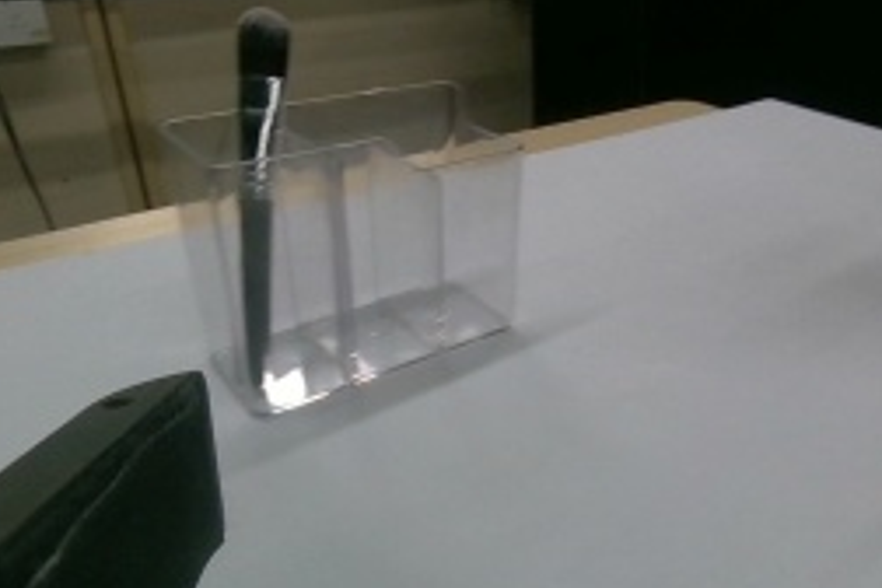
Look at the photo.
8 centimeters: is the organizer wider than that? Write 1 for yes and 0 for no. 1
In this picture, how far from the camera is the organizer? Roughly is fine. 28 centimeters
